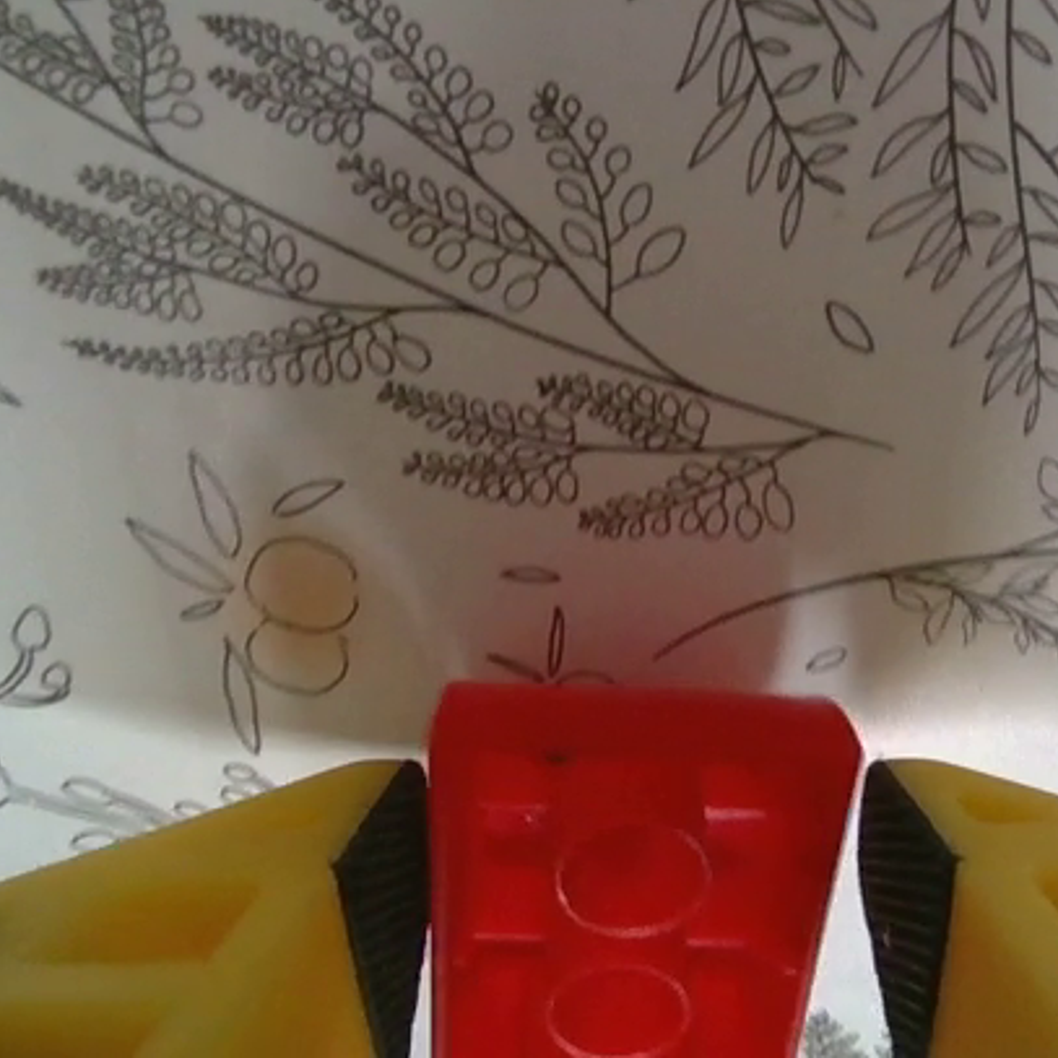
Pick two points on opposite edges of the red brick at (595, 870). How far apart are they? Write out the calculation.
Physical size ~ 3.4 cm
Edge pixels: (430, 870), (835, 870)
Size in the image = 835 - 430 = 405 px
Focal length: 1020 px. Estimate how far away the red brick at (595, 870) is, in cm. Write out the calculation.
Distance from the camera = focal length * physical size / size in the image = 1020 * 3.4 / 405 = 8.6 cm
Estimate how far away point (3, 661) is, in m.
0.096
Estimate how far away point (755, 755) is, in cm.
8.2
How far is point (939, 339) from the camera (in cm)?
8.6
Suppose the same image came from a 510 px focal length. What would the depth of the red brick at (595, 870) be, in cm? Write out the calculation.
Distance from the camera = focal length * physical size / size in the image = 510 * 3.4 / 405 = 4.3 cm
